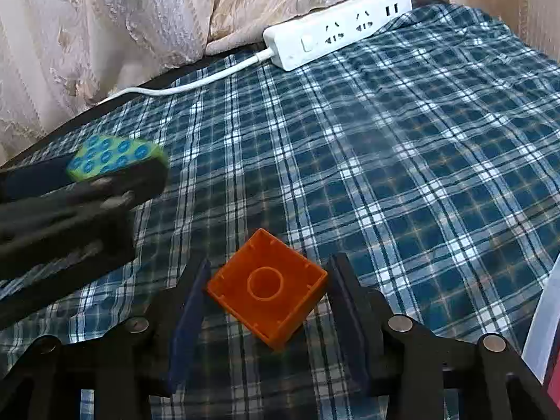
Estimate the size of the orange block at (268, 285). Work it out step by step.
Real size ~ 3.1 cm
Edge pixels: (240, 321), (296, 251)
Size in the image = sqrt((296 - 240)**2 + (321 - 251)**2) = 90 px
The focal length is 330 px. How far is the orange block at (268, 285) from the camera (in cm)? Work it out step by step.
Distance from the camera = focal length * real size / size in the image = 330 * 3.1 / 90 = 11.4 cm
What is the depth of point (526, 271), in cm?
11.6
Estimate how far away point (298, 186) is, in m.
0.204
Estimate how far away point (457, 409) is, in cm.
8.9
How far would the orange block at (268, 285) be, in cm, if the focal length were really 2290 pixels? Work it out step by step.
Distance from the camera = focal length * real size / size in the image = 2290 * 3.1 / 90 = 78.9 cm
